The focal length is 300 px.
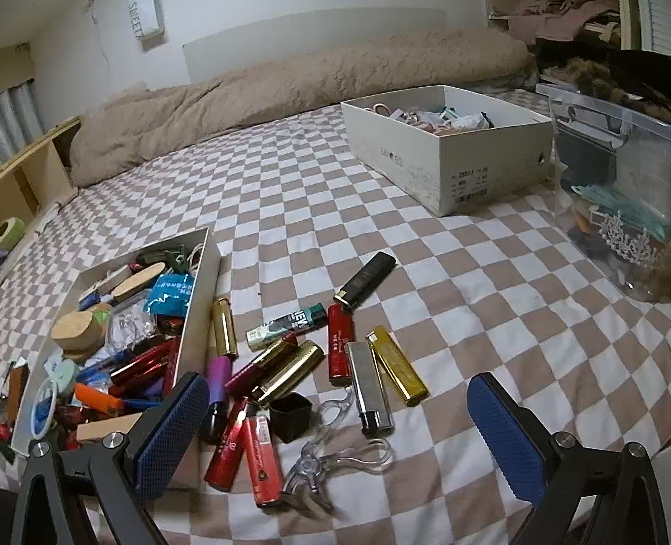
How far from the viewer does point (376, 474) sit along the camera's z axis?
0.171 metres

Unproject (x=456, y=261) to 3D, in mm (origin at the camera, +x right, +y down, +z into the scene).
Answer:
(133, -13, 317)

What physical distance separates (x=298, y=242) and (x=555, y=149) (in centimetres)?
38.5

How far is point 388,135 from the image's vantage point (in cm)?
42.0

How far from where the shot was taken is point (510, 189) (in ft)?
1.331

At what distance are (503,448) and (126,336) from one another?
1.105 feet

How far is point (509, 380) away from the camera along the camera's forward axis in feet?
0.654

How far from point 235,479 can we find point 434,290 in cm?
24.8

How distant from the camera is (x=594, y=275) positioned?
0.259 meters

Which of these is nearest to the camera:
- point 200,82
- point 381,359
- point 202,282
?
point 381,359

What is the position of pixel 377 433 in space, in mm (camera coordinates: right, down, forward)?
(30, 114, 194)

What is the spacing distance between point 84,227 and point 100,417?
2.231ft

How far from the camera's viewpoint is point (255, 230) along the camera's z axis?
0.434 meters

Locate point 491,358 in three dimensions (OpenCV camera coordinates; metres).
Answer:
(0.129, 0.070, 0.220)

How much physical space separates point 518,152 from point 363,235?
269 millimetres

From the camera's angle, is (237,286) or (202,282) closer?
(202,282)

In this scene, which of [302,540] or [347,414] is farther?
[347,414]

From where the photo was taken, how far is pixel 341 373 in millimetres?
235

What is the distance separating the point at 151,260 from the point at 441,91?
66.8 cm

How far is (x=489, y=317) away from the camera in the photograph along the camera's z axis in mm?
253

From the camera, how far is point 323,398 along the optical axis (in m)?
0.228

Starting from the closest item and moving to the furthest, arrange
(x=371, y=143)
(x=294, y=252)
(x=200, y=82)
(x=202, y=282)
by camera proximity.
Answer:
(x=202, y=282) < (x=294, y=252) < (x=371, y=143) < (x=200, y=82)

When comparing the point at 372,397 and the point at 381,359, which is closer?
the point at 372,397
